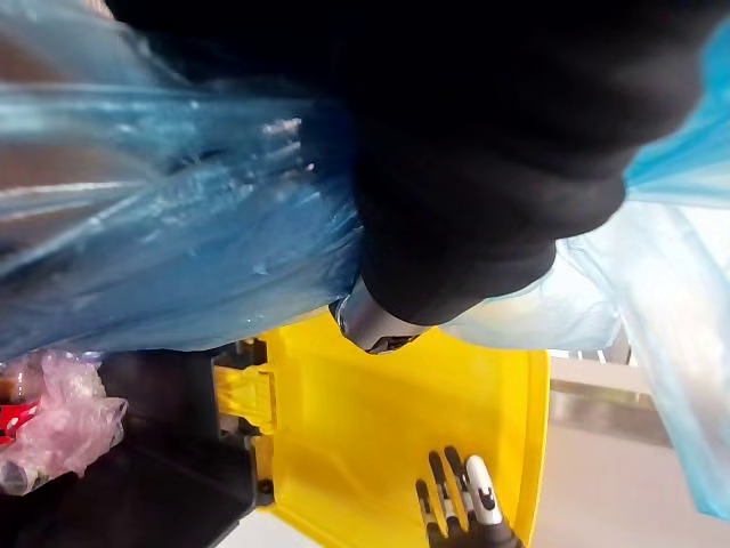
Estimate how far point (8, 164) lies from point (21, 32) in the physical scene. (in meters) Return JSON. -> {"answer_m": 0.038}
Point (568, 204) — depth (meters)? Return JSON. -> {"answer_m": 0.072}
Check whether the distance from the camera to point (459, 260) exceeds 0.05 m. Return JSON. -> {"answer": true}
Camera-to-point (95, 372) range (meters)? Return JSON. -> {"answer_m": 0.511}
